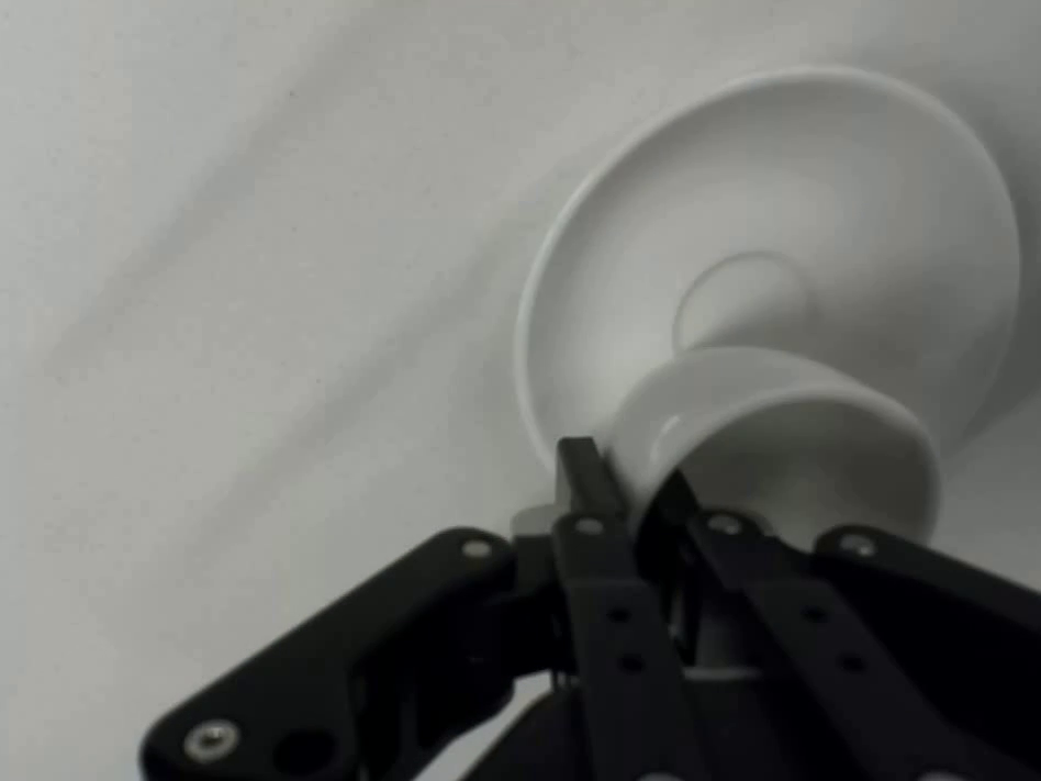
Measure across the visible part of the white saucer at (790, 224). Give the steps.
Real size ≈ 11.4 cm
Edges: (530, 272), (1018, 251)
Size in pixels = √((1018 − 530)² + (272 − 251)²) = 488 px
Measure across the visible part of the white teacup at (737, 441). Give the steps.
Real size ≈ 6.9 cm
Edges: (612, 425), (938, 469)
Size in pixels = √((938 − 612)² + (469 − 425)²) = 329 px
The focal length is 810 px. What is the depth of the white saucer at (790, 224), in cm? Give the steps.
Depth = focal length × real size / size in pixels = 810 × 11.4 / 488 = 18.9 cm
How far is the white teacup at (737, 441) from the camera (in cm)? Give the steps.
Depth = focal length × real size / size in pixels = 810 × 6.9 / 329 = 17.0 cm
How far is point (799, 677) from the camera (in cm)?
8.7
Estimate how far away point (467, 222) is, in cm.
18.9
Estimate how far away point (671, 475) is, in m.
0.15
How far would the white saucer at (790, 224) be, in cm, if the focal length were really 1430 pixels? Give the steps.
Depth = focal length × real size / size in pixels = 1430 × 11.4 / 488 = 33.4 cm
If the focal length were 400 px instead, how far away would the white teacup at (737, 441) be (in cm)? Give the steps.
Depth = focal length × real size / size in pixels = 400 × 6.9 / 329 = 8.4 cm
